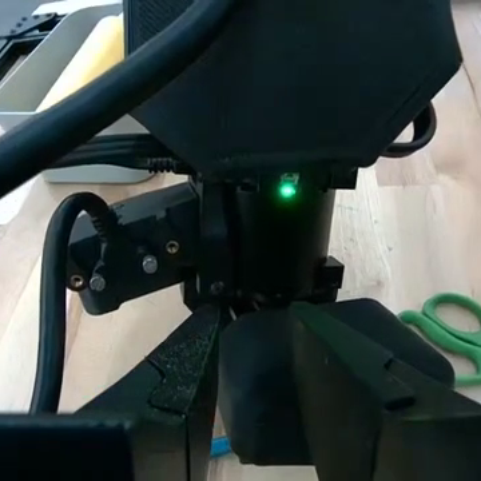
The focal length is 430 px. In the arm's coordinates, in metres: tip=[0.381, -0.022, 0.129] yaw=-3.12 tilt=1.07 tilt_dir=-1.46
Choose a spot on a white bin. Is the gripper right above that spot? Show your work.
White bin: pixel (18, 95)
Spot straight below the gripper: (285, 467)
Error right in the picture ≈ -0.202 m
Error up in the picture ≈ 0.296 m
Picture right, in the arm's axes = (cos(yaw), sin(yaw)) = (cos(-3.12), sin(-3.12)) = (-1.000, -0.022)
Picture up, in the arm's axes = (-sin(yaw), cos(yaw)) = (0.022, -1.000)
Move = error right × picture right + error up × picture up = -0.202 × (-1.000, -0.022) + 0.296 × (0.022, -1.000) = (0.209, -0.292) m
New position = tip + move = (0.381, -0.022) + (0.209, -0.292) = (0.590, -0.314) m
Length of the move = √(0.209² + (-0.292)²) = 0.359 m
Lined up (within 0.02 m)? 0.359 ≥ 0.02, so no
